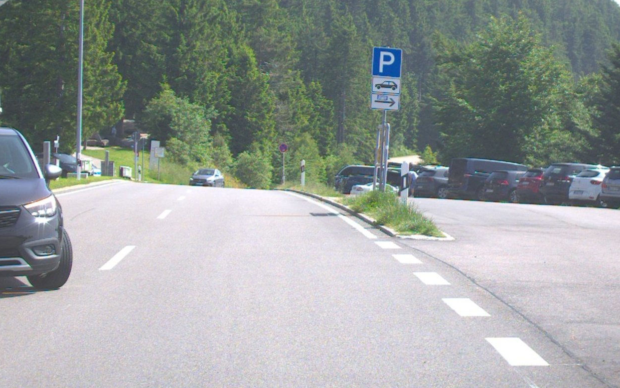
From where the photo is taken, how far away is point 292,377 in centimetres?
1078

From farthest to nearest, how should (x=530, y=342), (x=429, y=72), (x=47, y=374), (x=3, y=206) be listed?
(x=429, y=72) → (x=3, y=206) → (x=530, y=342) → (x=47, y=374)

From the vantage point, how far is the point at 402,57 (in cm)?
3445

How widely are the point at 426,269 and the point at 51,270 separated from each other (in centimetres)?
499

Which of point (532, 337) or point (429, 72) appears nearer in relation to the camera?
point (532, 337)

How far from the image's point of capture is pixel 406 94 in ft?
113

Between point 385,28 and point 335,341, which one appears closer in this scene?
point 335,341

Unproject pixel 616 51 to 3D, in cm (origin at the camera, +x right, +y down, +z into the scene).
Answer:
(1408, -647, 7806)

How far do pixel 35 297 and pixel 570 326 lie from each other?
16.8 feet

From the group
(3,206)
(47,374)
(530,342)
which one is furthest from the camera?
(3,206)

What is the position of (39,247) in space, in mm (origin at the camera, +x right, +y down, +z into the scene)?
(-2510, 486, 15866)

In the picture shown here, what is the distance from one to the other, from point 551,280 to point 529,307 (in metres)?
3.17

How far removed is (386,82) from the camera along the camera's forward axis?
34072mm

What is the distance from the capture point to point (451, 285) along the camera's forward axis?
56.4ft

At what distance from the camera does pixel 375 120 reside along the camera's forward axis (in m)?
34.3

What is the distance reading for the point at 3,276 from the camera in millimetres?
15847

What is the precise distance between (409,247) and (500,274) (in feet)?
14.7

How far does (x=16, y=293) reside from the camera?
1624 centimetres

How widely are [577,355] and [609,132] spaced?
67255 millimetres

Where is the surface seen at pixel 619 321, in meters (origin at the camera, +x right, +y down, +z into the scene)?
(2.57, 1.05, 14.19)

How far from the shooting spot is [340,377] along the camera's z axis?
35.1ft

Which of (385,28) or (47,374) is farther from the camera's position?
(385,28)

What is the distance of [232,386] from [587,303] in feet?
19.6
